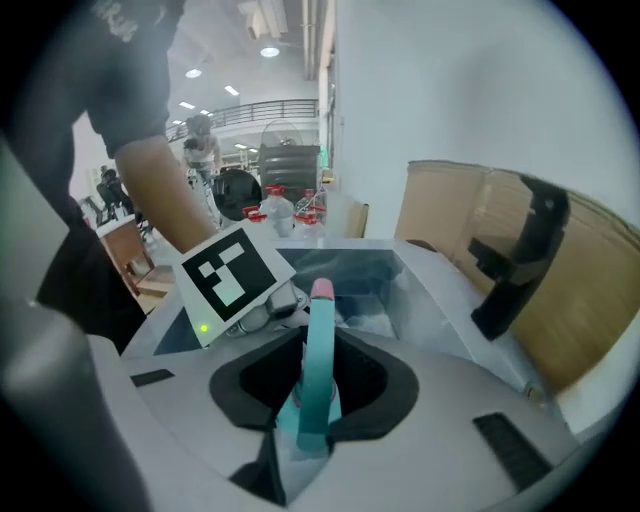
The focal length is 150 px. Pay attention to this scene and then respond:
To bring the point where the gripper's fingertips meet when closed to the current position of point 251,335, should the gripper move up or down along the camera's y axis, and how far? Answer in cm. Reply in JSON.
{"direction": "down", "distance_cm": 2.4}

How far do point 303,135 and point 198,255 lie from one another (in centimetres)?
646.8

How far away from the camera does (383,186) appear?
67.4 cm

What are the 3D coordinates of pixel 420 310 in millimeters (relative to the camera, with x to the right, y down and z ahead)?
(165, 92, 209)

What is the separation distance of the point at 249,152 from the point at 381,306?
6.55 metres

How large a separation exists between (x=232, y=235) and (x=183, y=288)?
0.180 feet

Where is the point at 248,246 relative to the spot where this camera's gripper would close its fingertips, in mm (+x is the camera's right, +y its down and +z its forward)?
(-49, -59, 8)

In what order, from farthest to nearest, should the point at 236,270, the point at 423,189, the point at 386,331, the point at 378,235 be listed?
the point at 378,235
the point at 423,189
the point at 386,331
the point at 236,270

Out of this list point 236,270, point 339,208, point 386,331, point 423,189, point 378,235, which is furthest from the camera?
point 339,208

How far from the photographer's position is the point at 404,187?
0.49 meters

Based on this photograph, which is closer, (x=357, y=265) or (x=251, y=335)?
(x=251, y=335)

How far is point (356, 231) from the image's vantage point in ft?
3.26

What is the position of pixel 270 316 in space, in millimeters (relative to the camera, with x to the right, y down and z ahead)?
(-43, 58, 129)

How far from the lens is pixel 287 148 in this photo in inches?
42.94

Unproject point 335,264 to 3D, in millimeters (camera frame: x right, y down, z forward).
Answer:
(38, 24, 328)

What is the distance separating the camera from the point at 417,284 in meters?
0.22

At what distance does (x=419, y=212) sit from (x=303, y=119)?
6.40m

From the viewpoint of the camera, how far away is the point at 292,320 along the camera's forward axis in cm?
15.2

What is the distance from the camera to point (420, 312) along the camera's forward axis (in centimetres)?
20.9

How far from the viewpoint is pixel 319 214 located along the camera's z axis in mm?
1021

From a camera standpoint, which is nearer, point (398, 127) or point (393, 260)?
point (393, 260)

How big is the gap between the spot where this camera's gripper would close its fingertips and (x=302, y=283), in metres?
0.25

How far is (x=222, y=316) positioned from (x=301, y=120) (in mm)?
6673

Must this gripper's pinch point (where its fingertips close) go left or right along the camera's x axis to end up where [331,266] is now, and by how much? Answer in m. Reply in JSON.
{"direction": "right", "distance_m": 0.036}

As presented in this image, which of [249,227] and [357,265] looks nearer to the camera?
[249,227]

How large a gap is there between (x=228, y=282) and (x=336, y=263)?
247 millimetres

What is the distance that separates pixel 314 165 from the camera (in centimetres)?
117.8
